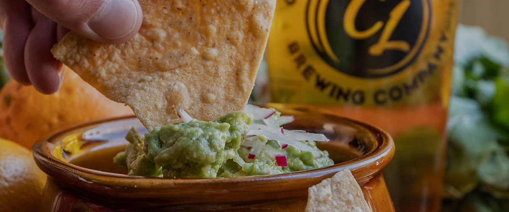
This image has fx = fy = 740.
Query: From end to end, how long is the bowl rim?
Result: Probably 13.0 centimeters.
